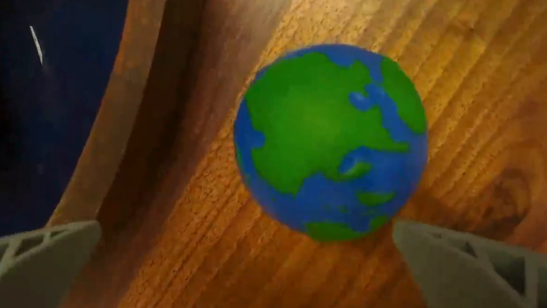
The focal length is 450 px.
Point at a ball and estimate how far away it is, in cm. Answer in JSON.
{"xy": [332, 126], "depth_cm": 12.0}
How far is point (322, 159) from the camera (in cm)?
12.1
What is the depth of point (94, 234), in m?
0.108
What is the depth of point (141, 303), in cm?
21.1
